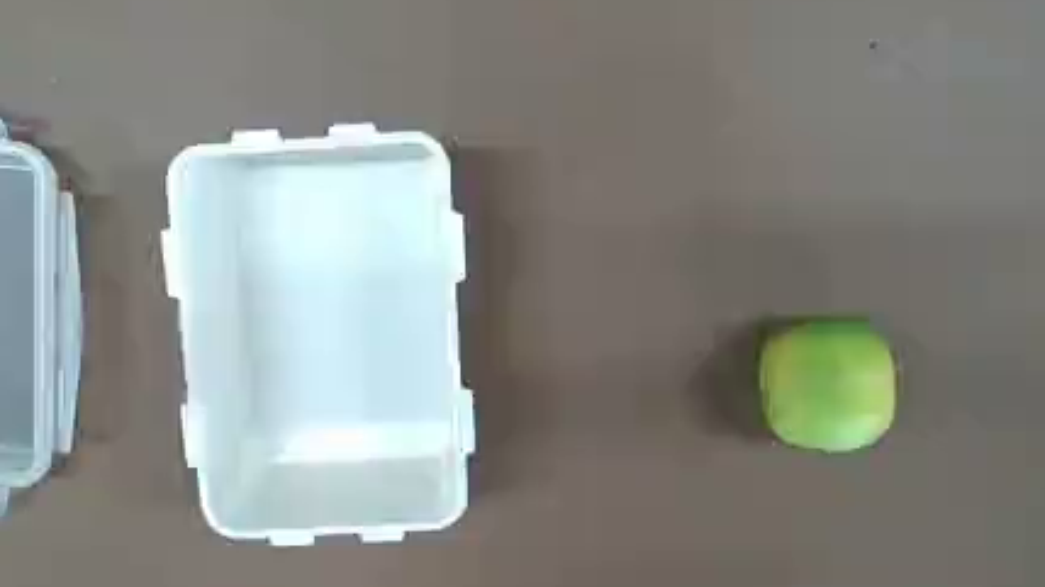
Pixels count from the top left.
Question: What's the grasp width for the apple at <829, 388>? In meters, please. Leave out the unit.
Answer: 0.078

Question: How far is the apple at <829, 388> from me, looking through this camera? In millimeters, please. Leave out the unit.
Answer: 549

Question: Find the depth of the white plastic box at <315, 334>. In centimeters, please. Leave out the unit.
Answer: 61.6

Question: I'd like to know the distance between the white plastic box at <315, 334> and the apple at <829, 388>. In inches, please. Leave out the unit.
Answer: 12.5

